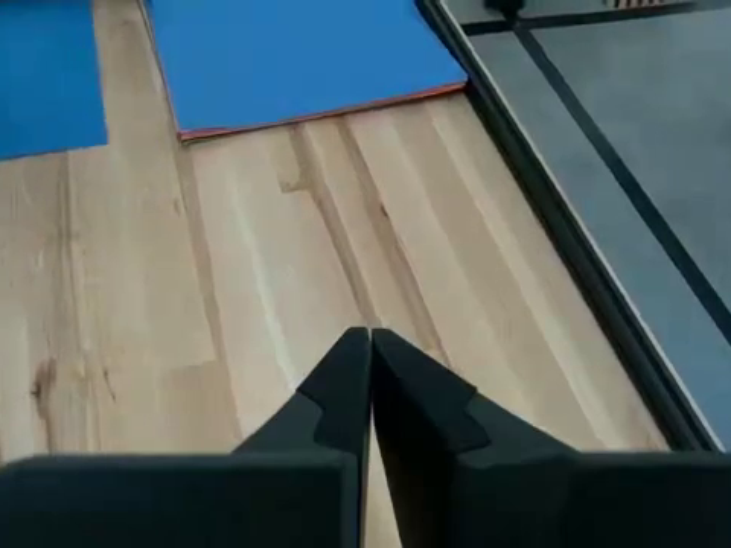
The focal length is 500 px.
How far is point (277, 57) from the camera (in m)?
0.532
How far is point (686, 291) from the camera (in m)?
1.667
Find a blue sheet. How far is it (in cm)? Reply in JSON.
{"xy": [12, 108], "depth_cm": 47.1}
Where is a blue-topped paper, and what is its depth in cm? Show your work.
Pixel: (273, 61)
Edge pixels: (163, 70), (427, 25)
Apparent size = sqrt((427 - 163)^2 + (70 - 25)^2) = 268 px
True size ≈ 30.3 cm
Distance from the camera = focal length * true size / apparent size = 500 * 30.3 / 268 = 56.5 cm
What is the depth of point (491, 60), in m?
2.108
